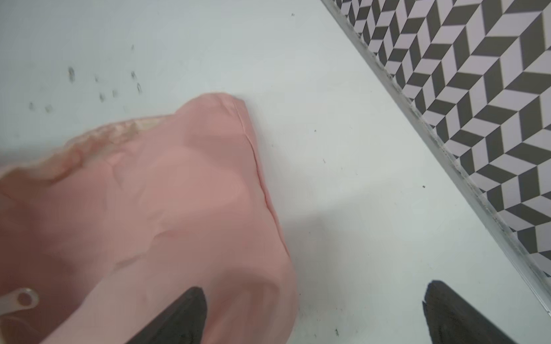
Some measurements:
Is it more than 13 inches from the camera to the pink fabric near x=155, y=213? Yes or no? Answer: no
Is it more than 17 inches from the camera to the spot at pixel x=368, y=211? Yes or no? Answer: no
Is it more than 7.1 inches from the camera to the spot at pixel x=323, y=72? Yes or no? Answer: yes
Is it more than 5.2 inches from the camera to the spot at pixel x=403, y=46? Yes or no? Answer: yes
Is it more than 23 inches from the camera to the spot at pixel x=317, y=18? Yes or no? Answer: no
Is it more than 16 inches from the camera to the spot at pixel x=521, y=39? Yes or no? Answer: no
